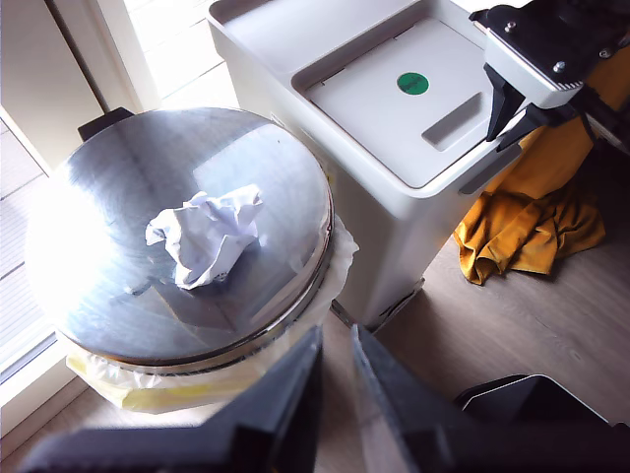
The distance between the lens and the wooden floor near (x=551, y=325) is 107.8 cm.
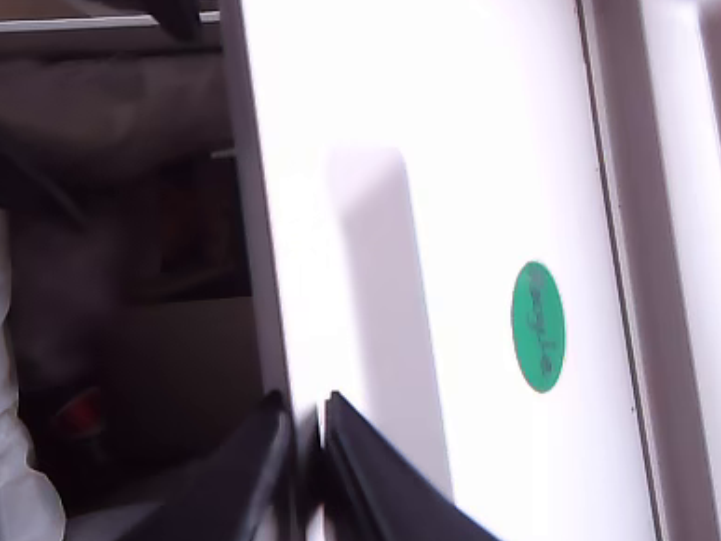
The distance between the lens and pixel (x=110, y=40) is 30.8 cm.
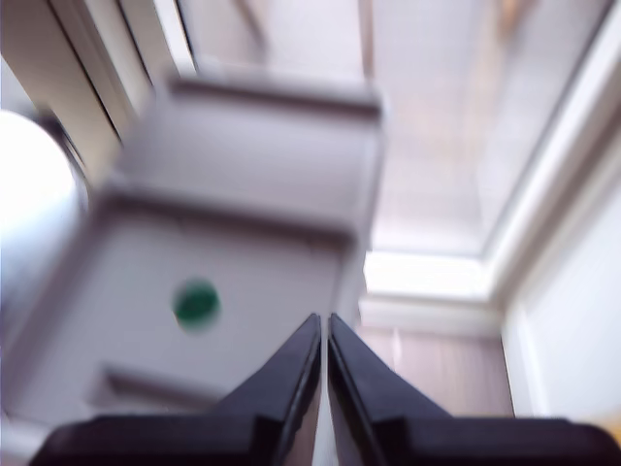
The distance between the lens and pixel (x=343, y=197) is 38.3 cm.
